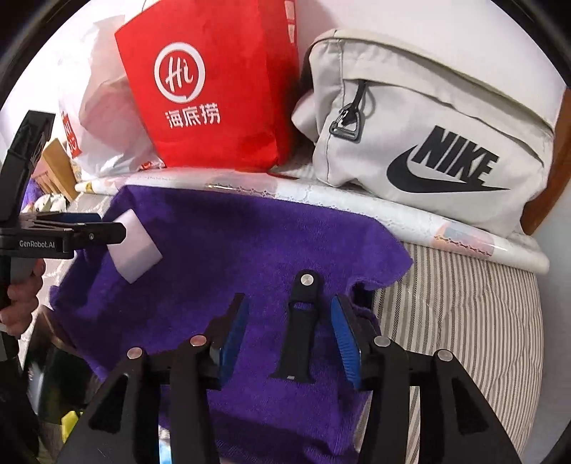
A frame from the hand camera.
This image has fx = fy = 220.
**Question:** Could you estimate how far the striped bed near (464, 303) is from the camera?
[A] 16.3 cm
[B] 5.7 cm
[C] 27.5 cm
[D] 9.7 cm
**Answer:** A

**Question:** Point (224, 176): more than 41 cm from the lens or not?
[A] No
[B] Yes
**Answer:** A

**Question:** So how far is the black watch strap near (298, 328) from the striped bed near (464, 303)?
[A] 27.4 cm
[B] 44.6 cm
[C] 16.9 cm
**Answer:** C

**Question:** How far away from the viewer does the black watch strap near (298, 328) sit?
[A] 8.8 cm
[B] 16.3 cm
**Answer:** B

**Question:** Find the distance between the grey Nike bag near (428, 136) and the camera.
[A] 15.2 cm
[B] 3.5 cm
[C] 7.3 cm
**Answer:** A

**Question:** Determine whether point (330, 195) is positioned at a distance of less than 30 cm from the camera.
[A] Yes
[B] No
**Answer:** A

